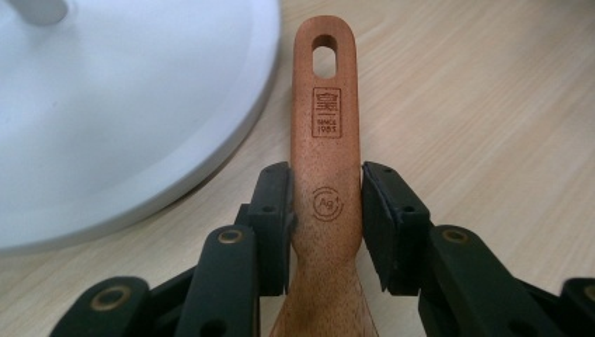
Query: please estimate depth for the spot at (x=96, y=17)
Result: approx. 14 cm
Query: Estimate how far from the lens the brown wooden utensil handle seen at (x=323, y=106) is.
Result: approx. 10 cm
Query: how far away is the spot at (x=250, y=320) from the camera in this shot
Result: approx. 5 cm
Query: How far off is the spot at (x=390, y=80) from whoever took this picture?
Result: approx. 16 cm
